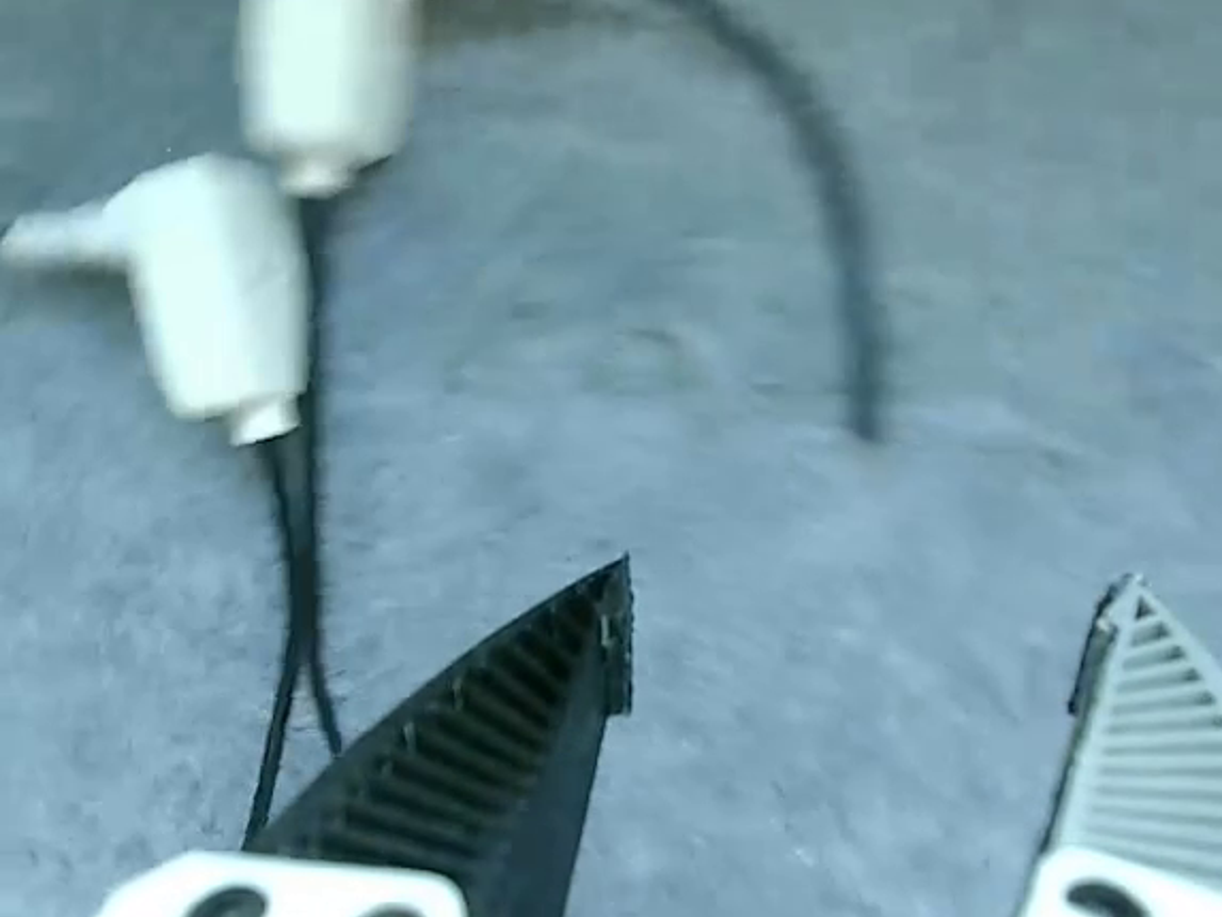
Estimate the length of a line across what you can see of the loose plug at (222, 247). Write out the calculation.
Actual size ≈ 4.0 cm
Opposite edges: (143, 337), (276, 187)
Size in the image = √((276 - 143)² + (337 - 187)²) = 200 px
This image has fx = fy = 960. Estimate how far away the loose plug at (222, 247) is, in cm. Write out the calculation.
Distance from the camera = focal length × actual size / size in the image = 960 × 4.0 / 200 = 19.2 cm
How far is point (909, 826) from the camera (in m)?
0.210
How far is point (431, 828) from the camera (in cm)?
8.6
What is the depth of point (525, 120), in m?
0.199
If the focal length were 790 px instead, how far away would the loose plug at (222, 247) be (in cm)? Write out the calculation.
Distance from the camera = focal length × actual size / size in the image = 790 × 4.0 / 200 = 15.8 cm
